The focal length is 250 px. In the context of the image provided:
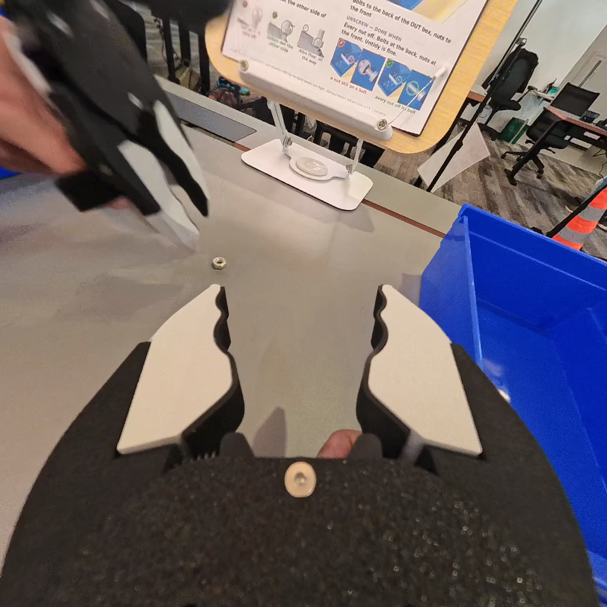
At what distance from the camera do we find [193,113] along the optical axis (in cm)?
52.6

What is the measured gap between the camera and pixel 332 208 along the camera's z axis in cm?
42.2

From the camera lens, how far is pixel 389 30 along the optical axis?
0.980ft

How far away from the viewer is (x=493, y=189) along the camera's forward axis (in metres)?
3.009

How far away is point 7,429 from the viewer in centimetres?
15.8

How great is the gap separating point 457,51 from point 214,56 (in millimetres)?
305

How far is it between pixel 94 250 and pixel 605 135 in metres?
4.554

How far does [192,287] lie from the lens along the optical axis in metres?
0.257

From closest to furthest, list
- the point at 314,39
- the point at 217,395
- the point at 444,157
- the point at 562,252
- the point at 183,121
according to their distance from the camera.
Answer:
the point at 217,395
the point at 562,252
the point at 314,39
the point at 183,121
the point at 444,157

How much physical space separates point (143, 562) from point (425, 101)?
432mm

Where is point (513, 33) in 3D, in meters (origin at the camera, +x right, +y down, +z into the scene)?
(3.460, -4.432, 4.188)

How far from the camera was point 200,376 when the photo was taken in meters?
0.075

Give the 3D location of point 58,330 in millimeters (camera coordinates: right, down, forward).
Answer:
(-193, 22, 201)

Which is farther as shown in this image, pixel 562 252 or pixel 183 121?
pixel 183 121

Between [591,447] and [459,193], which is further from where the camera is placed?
[459,193]

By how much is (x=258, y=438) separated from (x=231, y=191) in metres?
0.339

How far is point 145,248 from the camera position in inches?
10.78
